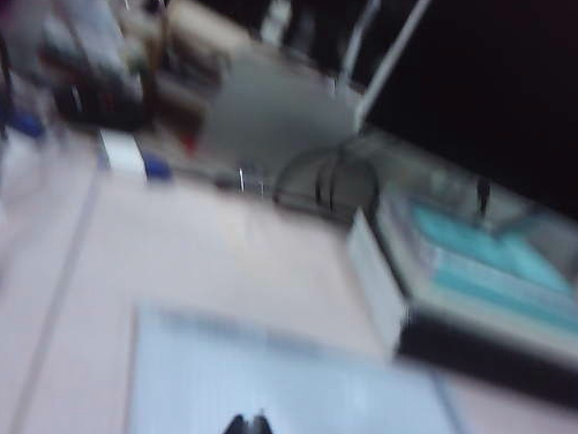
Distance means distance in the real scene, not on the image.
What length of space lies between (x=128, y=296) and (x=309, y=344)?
171 millimetres

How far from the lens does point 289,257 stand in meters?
0.608

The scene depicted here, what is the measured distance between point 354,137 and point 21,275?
434mm

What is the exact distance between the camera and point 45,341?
356 millimetres

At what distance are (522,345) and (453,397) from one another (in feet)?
0.413

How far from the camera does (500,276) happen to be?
23.36 inches

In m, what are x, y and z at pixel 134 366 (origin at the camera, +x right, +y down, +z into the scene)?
(-0.109, 0.106, 0.373)

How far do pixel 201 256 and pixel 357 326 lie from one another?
181 millimetres

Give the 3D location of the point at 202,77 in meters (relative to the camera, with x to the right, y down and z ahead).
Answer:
(-0.114, -0.183, 0.696)

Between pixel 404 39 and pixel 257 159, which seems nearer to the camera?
pixel 404 39

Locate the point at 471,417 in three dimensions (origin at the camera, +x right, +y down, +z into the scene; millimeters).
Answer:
(183, 201, 520)

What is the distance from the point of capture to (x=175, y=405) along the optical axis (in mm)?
362

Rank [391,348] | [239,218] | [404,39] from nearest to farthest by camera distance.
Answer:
[404,39]
[391,348]
[239,218]

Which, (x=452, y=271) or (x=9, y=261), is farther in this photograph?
(x=452, y=271)

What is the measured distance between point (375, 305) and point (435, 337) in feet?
0.251

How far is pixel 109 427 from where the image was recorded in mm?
325

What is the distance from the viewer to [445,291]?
562 mm

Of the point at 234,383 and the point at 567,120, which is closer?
the point at 234,383

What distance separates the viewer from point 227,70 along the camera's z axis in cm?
64.2

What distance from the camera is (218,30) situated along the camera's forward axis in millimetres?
742

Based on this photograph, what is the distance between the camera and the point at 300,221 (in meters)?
0.707

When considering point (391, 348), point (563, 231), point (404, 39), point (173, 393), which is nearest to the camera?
point (173, 393)

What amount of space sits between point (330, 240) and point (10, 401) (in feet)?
1.493
